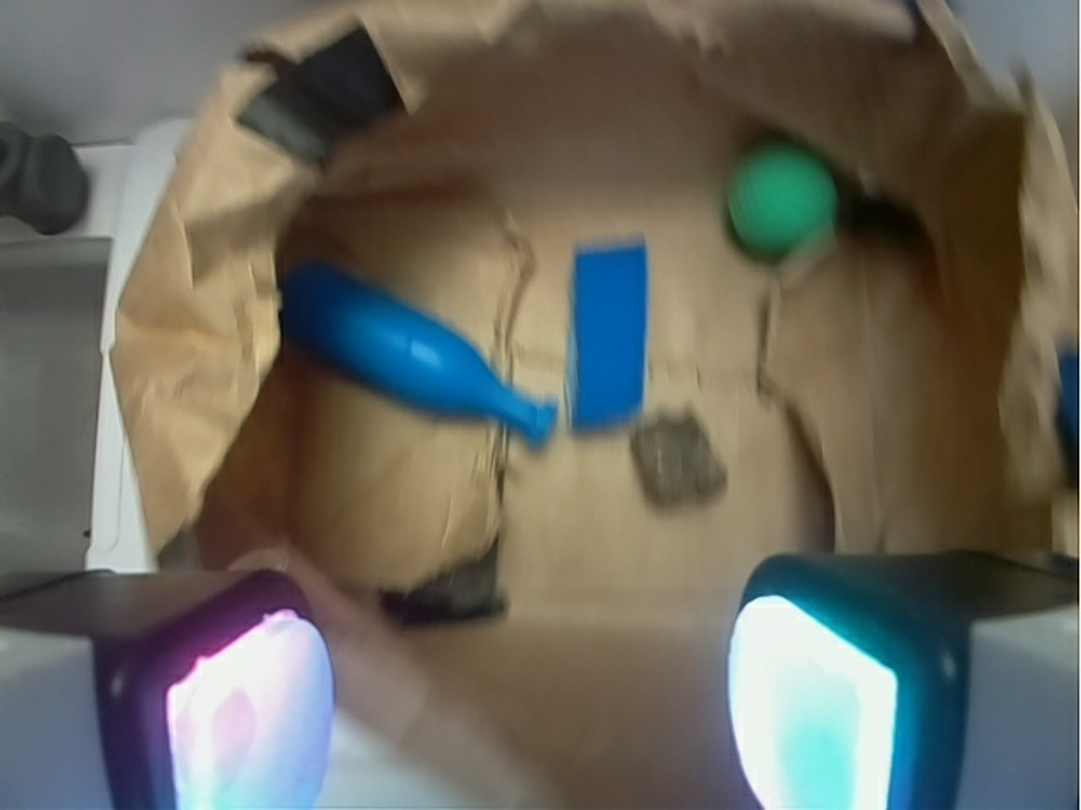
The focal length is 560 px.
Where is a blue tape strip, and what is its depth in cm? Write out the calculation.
Pixel: (608, 331)
Endpoints: (608, 245), (608, 427)
Apparent span = 427 - 245 = 182 px
Physical span ≈ 7.1 cm
Distance = focal length * physical span / apparent span = 560 * 7.1 / 182 = 21.8 cm
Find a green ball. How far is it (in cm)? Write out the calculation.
Pixel: (782, 199)
Endpoints: (727, 202), (838, 202)
Apparent span = 838 - 727 = 111 px
Physical span ≈ 4.1 cm
Distance = focal length * physical span / apparent span = 560 * 4.1 / 111 = 20.7 cm
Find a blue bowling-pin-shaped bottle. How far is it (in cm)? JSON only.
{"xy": [406, 356], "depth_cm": 20.1}
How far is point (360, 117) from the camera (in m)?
0.138
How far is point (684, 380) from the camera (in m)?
0.227
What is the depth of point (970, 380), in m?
0.184
